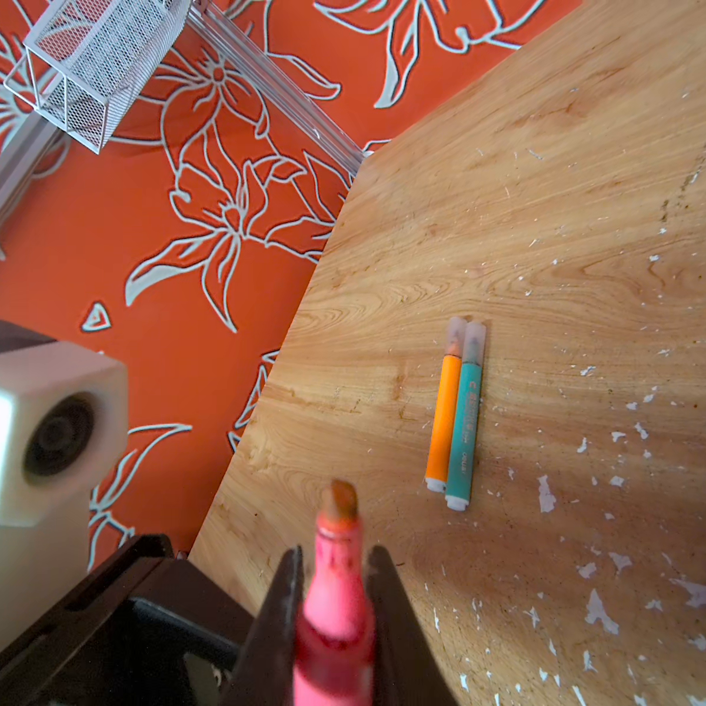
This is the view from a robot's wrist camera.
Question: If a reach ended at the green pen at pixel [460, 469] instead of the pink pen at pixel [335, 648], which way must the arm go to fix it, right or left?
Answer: Left.

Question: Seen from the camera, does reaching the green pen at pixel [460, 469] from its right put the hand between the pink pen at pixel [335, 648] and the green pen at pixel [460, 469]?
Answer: No.

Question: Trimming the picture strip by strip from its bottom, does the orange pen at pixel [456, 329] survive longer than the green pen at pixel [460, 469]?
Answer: Yes.

